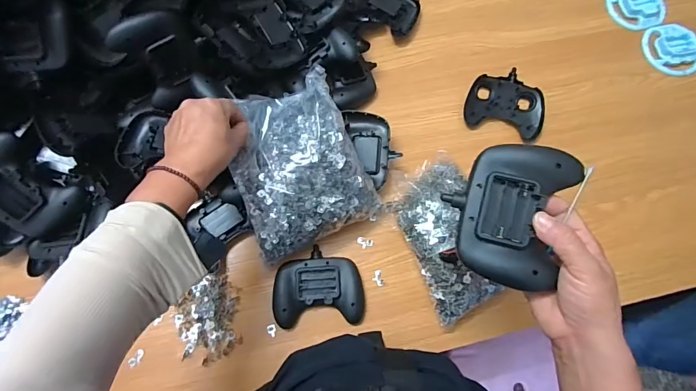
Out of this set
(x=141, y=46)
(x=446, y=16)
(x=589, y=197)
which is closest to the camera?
(x=141, y=46)

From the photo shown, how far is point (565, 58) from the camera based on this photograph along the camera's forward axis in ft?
1.98

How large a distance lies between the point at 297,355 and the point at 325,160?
0.23 metres

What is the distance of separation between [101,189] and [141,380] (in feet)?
0.86

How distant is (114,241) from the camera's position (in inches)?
12.14

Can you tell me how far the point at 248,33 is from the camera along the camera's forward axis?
0.55 meters

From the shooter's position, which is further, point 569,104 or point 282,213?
point 569,104

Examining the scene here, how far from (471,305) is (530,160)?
0.862ft

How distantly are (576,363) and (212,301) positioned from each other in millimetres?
439

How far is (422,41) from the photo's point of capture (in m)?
0.65

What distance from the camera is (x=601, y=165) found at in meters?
0.60

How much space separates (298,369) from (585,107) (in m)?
0.56

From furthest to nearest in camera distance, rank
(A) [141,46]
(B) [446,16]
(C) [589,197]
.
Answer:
(B) [446,16] > (C) [589,197] > (A) [141,46]

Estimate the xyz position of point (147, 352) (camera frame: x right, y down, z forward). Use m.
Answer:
(-0.277, 0.217, 0.526)

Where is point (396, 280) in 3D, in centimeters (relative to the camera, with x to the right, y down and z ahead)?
(7.1, 12.2, 55.2)

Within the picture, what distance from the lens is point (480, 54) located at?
0.64 meters

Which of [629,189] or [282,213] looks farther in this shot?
[629,189]

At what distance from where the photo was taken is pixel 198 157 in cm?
37.5

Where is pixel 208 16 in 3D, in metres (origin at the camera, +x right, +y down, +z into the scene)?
(-0.189, -0.242, 0.517)

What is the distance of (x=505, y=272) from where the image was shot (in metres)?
0.32

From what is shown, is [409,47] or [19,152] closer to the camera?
[19,152]

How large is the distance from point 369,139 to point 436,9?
10.99 inches

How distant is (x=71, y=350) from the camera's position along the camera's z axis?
0.27 meters
